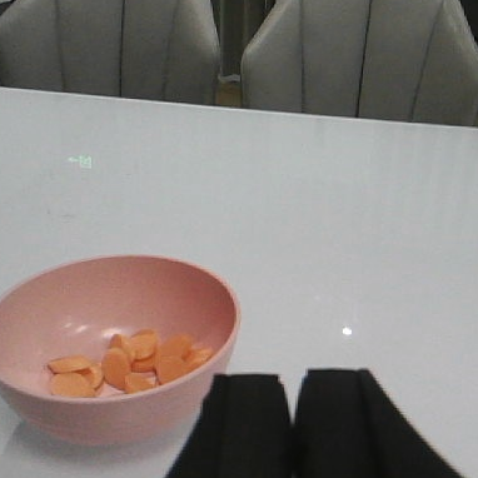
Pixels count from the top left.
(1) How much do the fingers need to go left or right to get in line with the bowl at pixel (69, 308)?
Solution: 5.2 in to the left
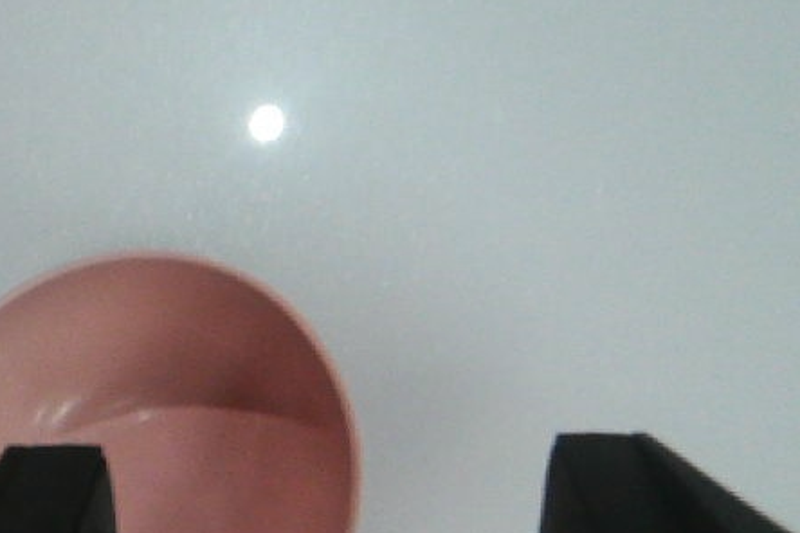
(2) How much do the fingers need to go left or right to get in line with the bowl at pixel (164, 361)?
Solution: 2.0 in to the left
